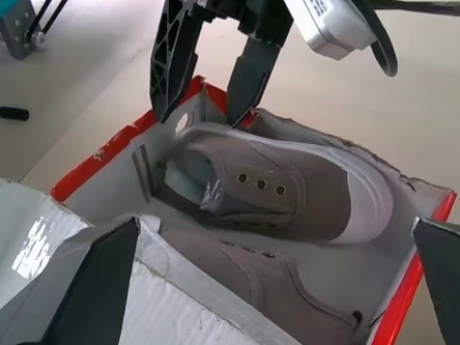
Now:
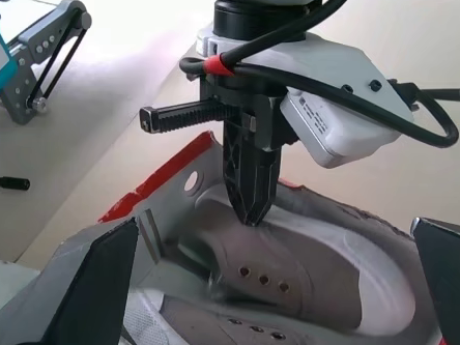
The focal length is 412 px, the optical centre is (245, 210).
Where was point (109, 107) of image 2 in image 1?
[106, 48]
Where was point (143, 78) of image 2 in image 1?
[139, 21]
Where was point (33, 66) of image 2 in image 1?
[33, 0]
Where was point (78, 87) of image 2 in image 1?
[75, 27]
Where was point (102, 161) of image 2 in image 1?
[101, 98]
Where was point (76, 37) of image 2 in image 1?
out of view
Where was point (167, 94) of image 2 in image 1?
hidden
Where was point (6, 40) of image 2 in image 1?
out of view
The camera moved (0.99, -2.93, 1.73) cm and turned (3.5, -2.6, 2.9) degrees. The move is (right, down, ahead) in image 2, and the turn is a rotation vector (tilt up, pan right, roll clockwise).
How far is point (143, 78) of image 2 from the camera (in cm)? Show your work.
Match in image 1: (139, 21)
Lens distortion: small
Without the rotation = (139, 21) rotated by (-3.5, 2.6, -2.9) degrees = (153, 57)
Disparity in y = 57 - 78 = -21 px
Pixels from centre = 57 - 210 = -153 px
Depth = (focal length × move down - pixels from centre × move ahead) / disparity = (412 × (-2.93) - (-153) × 1.73) / (-21) = (-1207.16 - (-264.69)) / (-21) = -942.47 / (-21) = 44.9 cm
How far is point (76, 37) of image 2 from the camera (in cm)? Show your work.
Match in image 1: out of view, so can't triangulate
Depth ≈ 42.9 cm
